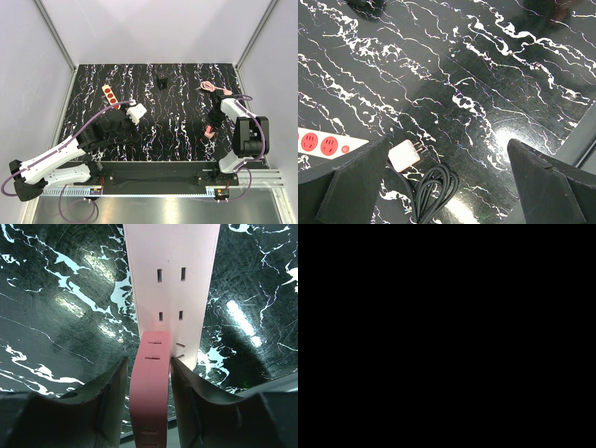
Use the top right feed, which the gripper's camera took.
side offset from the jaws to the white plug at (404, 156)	left: 3.1 inches
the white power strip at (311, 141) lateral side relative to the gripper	left
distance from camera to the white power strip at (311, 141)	15.6 inches
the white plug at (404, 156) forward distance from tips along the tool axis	3.9 inches
